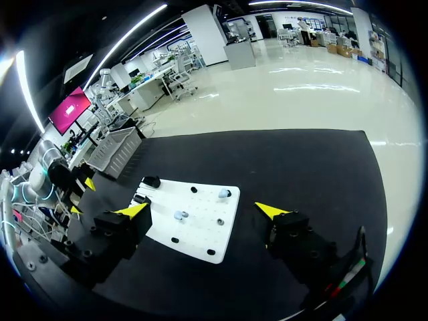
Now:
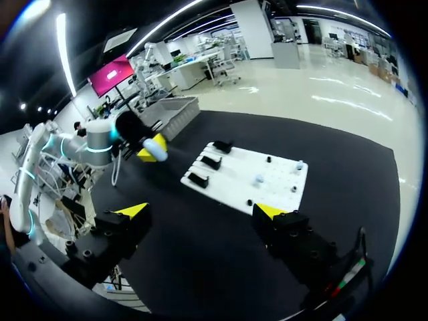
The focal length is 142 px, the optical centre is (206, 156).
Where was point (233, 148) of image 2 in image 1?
[162, 181]
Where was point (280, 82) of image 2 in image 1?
[237, 84]
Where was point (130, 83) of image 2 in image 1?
[93, 111]
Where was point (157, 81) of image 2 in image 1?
[118, 106]
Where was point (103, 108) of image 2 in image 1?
[70, 144]
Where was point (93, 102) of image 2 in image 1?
[59, 139]
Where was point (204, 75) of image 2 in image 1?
[162, 91]
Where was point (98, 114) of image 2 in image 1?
[65, 150]
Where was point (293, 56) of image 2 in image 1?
[247, 55]
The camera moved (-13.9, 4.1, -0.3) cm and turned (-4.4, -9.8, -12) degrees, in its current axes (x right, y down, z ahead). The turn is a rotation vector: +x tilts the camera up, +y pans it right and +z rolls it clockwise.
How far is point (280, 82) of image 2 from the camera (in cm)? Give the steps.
Same point in image 1: (237, 84)
Lens distortion: too large to triangulate
Depth by eye: about 225.6 cm
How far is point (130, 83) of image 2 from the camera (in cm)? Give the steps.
Same point in image 1: (93, 111)
Lens distortion: too large to triangulate
Depth by eye: about 363.1 cm
